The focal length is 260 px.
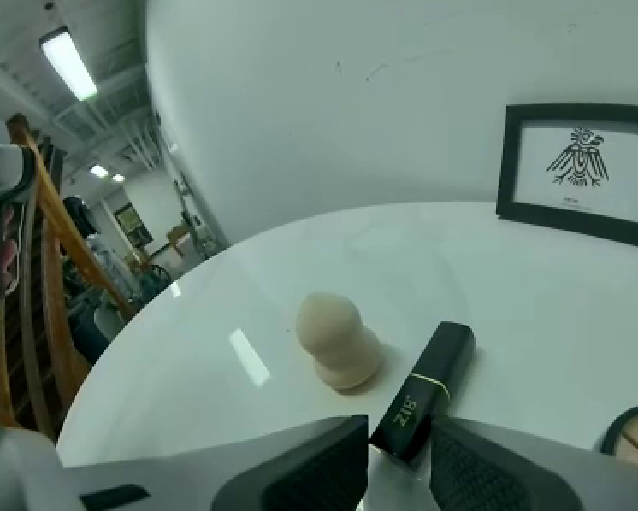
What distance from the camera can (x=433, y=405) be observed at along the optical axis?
0.310 feet

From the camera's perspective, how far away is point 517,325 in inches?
4.63

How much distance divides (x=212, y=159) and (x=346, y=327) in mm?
1560

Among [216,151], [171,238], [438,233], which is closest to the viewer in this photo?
[438,233]

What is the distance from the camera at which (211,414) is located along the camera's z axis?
0.557 feet

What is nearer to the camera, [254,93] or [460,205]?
[460,205]

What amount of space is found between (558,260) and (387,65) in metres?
0.314

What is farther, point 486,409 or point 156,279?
point 156,279

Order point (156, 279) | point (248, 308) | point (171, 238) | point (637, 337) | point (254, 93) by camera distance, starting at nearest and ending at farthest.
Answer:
point (637, 337) < point (248, 308) < point (254, 93) < point (156, 279) < point (171, 238)

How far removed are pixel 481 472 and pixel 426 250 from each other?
0.197m

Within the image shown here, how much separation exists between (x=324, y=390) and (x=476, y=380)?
0.293 ft

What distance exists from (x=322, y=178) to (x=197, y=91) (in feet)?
3.127

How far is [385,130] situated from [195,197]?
3198mm

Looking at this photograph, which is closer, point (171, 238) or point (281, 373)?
point (281, 373)

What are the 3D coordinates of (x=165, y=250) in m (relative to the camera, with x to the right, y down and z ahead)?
(-3.077, -0.159, 5.165)

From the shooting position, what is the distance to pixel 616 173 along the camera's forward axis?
0.119 m

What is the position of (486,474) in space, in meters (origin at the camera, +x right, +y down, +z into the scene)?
(0.047, 0.067, 0.050)

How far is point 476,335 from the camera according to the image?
0.415ft

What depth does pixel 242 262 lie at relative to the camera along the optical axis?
415mm

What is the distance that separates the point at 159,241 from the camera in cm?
499.0

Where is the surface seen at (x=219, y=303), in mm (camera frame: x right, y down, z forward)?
(-123, 56, 323)

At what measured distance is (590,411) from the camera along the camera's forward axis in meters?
0.059

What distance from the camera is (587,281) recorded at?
114 mm
